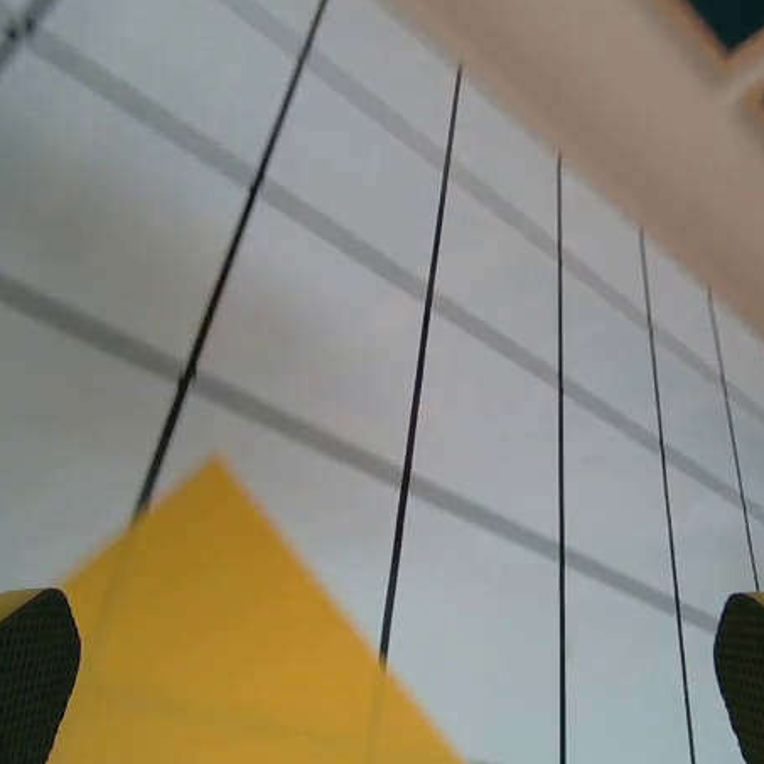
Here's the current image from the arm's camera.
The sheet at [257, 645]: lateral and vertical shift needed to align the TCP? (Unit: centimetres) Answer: 4.3 centimeters left, then 9.8 centimeters down
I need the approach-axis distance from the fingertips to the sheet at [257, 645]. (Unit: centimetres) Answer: 8.3 centimeters
